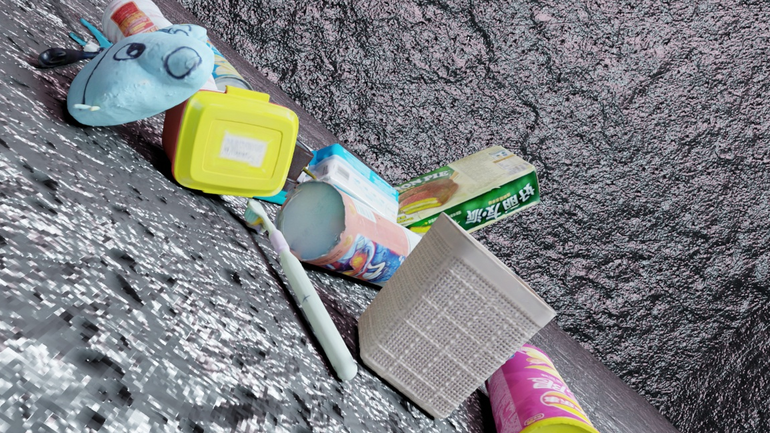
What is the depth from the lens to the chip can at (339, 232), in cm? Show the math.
Opposite edges: (283, 203), (396, 270)
True size parallel to the image plane ≈ 12.6 cm
Size in pixels = √((396 − 283)² + (270 − 203)²) = 131 px
Focal length ≈ 610 px
Distance = focal length × true size / size in pixels = 610 × 12.6 / 131 = 58.7 cm
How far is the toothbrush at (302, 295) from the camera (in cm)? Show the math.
Opposite edges: (248, 201), (353, 377)
True size parallel to the image plane ≈ 14.2 cm
Size in pixels = √((353 − 248)² + (377 − 201)²) = 205 px
Distance = focal length × true size / size in pixels = 610 × 14.2 / 205 = 42.3 cm
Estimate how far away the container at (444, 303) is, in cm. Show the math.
Opposite edges: (499, 259), (392, 386)
True size parallel to the image plane ≈ 12.0 cm
Size in pixels = √((499 − 392)² + (386 − 259)²) = 166 px
Distance = focal length × true size / size in pixels = 610 × 12.0 / 166 = 44.1 cm
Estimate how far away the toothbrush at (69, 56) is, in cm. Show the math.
Opposite edges: (37, 58), (102, 49)
True size parallel to the image plane ≈ 5.5 cm
Size in pixels = √((102 − 37)² + (58 − 49)²) = 66 px
Distance = focal length × true size / size in pixels = 610 × 5.5 / 66 = 50.8 cm
